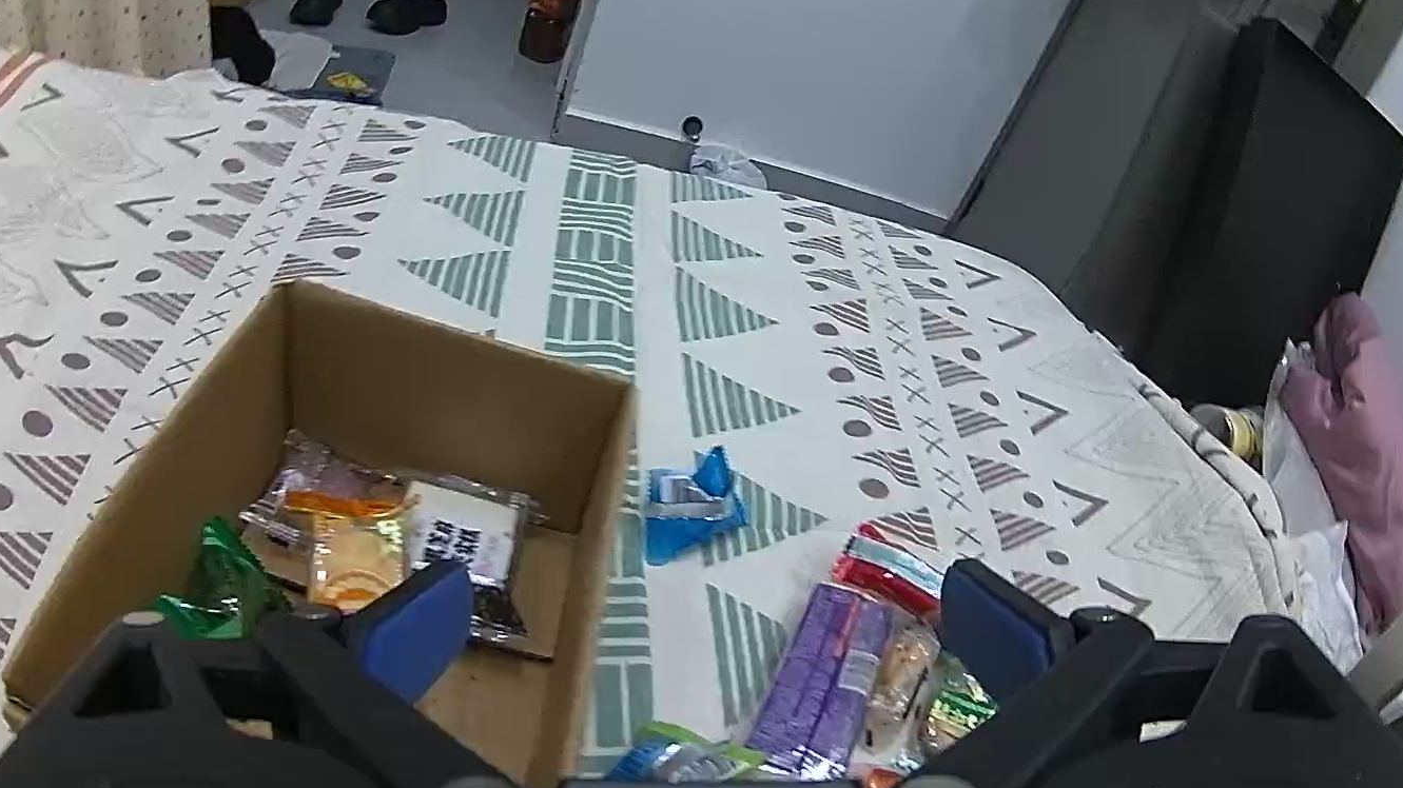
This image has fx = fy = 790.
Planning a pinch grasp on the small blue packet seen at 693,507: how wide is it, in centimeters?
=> 4.5cm
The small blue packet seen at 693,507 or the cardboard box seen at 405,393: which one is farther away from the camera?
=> the small blue packet
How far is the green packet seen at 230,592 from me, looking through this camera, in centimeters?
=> 23.4cm
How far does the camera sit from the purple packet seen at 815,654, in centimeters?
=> 32.2cm
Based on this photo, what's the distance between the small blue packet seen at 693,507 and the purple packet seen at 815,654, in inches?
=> 3.5in
